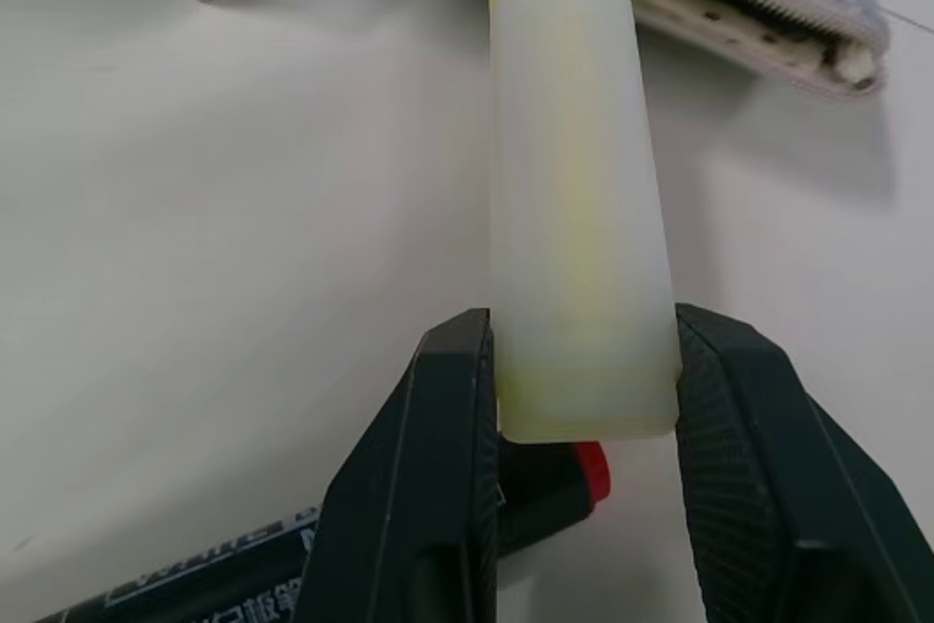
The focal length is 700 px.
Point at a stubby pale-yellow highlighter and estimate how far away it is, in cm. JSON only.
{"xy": [582, 305], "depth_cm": 8.9}
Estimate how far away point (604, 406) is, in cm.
8.5
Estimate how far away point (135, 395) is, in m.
0.128
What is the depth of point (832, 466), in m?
0.063
